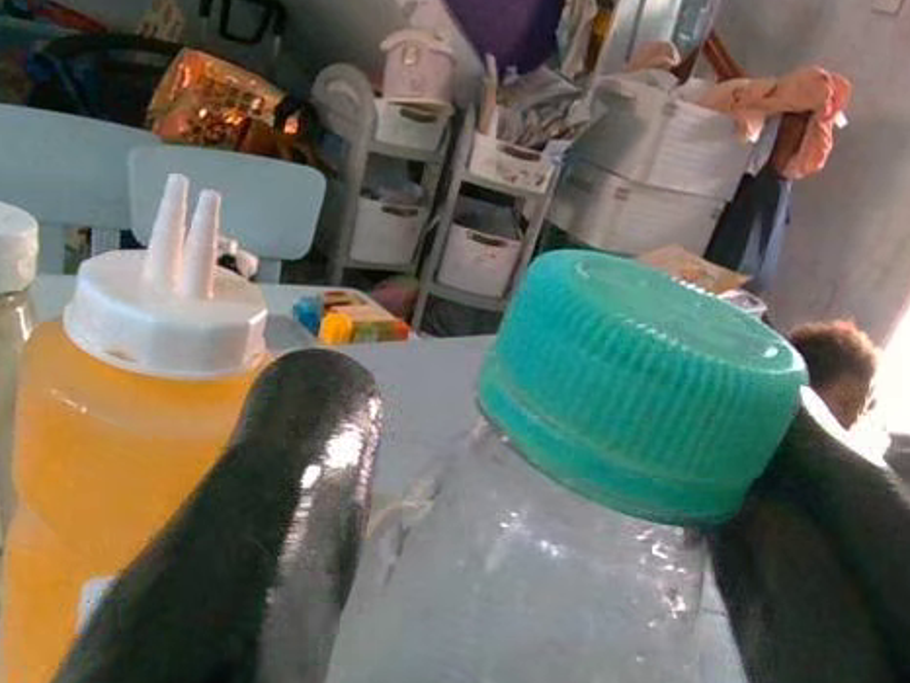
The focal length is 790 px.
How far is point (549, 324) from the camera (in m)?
0.075
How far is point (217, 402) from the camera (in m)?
0.162
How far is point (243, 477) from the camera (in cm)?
7.0
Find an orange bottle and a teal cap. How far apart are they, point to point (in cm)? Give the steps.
Orange bottle: pixel (133, 385), depth ≈ 15.8 cm
Teal cap: pixel (641, 389), depth ≈ 7.0 cm
Difference across the image ≈ 8.2 cm
Depth difference = 15.8 − 7.0 = 8.8 cm
Distance = √(difference across the image² + depth difference²) = √(8.2² + 8.8²) = 12.0 cm
